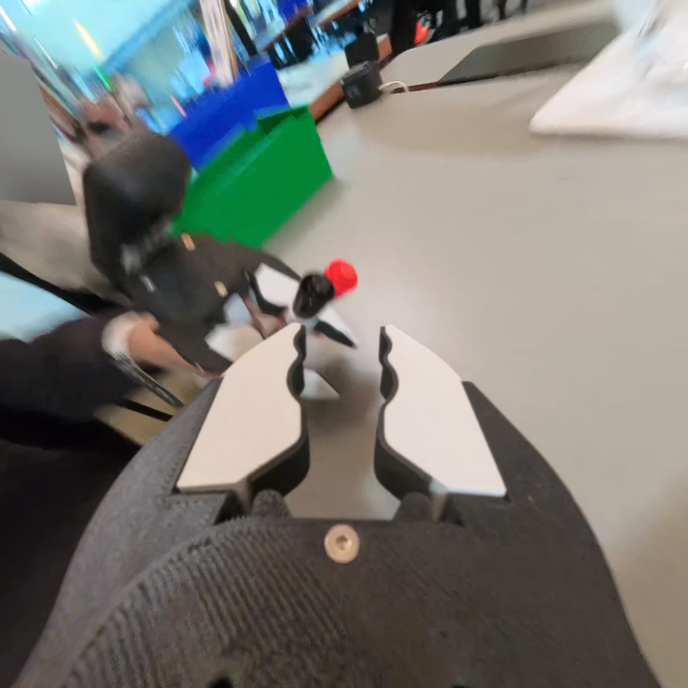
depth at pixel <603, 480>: 0.142 m
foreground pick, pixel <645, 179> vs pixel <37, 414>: pixel <645, 179>
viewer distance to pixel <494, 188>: 0.292 m
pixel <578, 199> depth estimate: 0.237 m
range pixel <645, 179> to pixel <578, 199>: 0.040 m
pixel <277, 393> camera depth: 0.088 m
